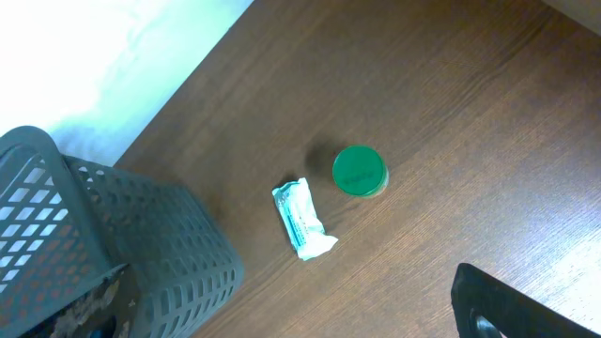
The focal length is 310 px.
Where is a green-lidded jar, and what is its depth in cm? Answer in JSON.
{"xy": [360, 170], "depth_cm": 39.1}
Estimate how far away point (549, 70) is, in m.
0.404
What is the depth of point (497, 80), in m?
0.425
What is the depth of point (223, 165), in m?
0.565
